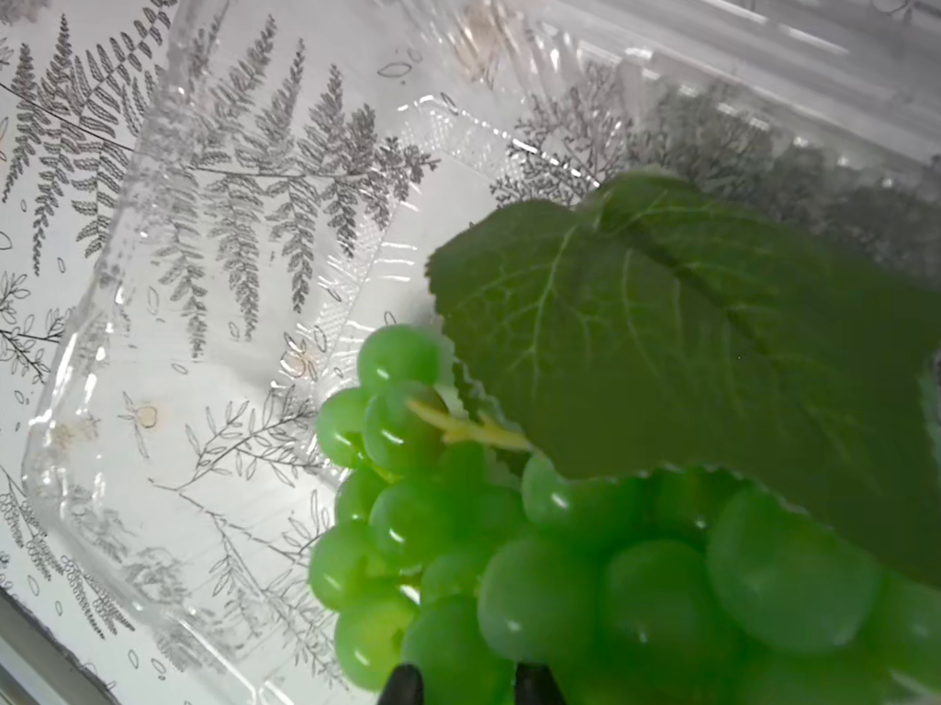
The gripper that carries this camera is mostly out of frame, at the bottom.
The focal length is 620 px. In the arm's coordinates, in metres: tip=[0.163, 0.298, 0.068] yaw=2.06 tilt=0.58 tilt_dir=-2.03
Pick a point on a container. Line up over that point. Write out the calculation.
Container: pixel (454, 40)
Going straight down, the gripper lands at: (462, 698)
Offset right in the image ≈ -0.024 m
Offset up in the image ≈ 0.121 m
Image right, in the arm's axes = (cos(yaw), sin(yaw)) = (cos(2.06), sin(2.06)) = (-0.470, 0.883)
Image up, in the arm's axes = (-sin(yaw), cos(yaw)) = (-0.883, -0.470)
Move = offset right × image right + offset up × image up = -0.024 × (-0.470, 0.883) + 0.121 × (-0.883, -0.470) = (-0.096, -0.078) m
Goal = tip + move = (0.163, 0.298) + (-0.096, -0.078) = (0.067, 0.220) m
Distance to move = √((-0.096)² + (-0.078)²) = 0.124 m
Lined up to begin with (within 0.02 m)? 0.124 ≥ 0.02, so no
